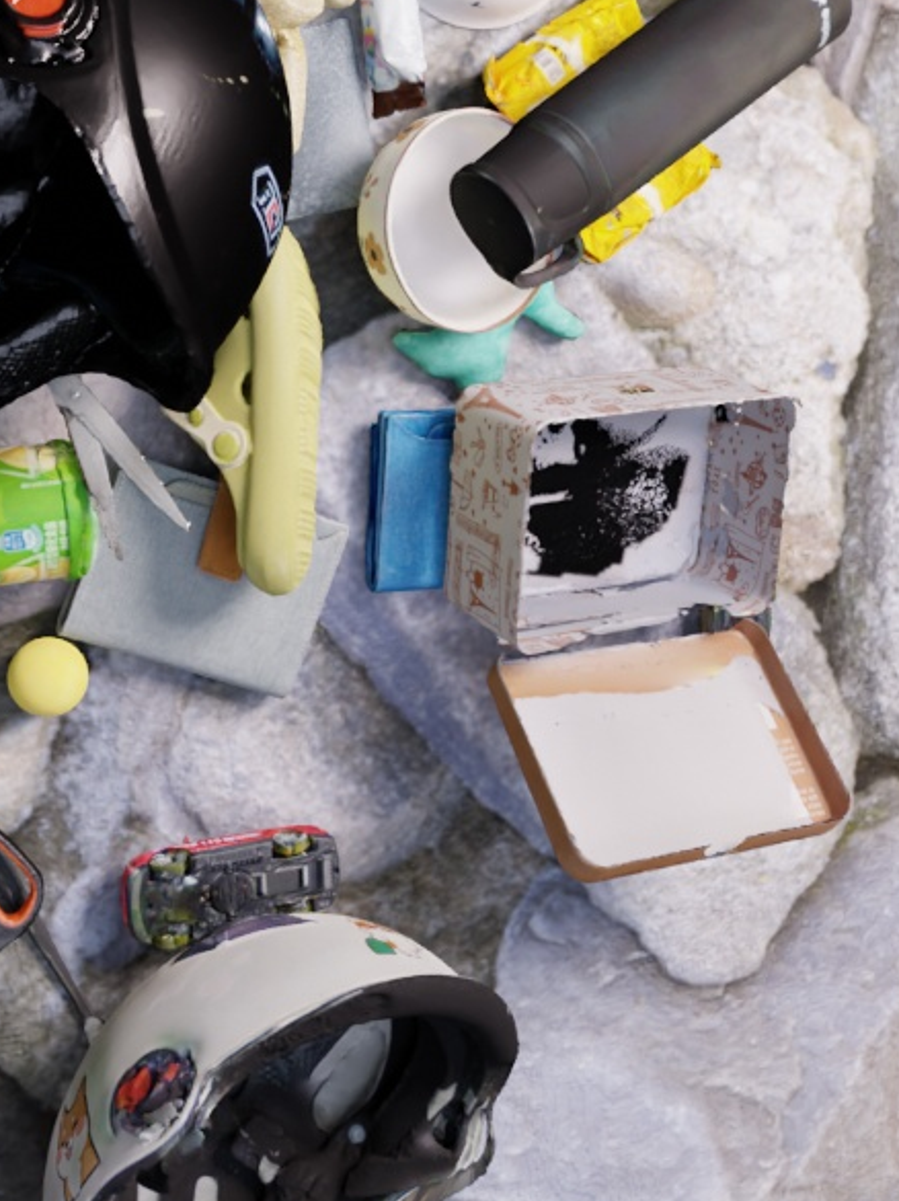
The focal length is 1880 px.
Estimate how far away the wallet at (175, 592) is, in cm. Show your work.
Opposite edges: (95, 542), (319, 618)
Real span ≈ 12.4 cm
Span in the image = √((319 − 95)² + (618 − 542)²) = 237 px
Depth = focal length × real span / span in the image = 1880 × 12.4 / 237 = 98.4 cm
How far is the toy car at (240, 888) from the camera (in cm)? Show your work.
Opposite edges: (121, 914), (338, 849)
Real span ≈ 12.3 cm
Span in the image = √((338 − 121)² + (914 − 849)²) = 227 px
Depth = focal length × real span / span in the image = 1880 × 12.3 / 227 = 101.9 cm
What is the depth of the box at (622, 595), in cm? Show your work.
Opposite edges: (651, 371), (651, 872)
Real span ≈ 26.8 cm
Span in the image = 872 − 371 = 501 px
Depth = focal length × real span / span in the image = 1880 × 26.8 / 501 = 100.6 cm
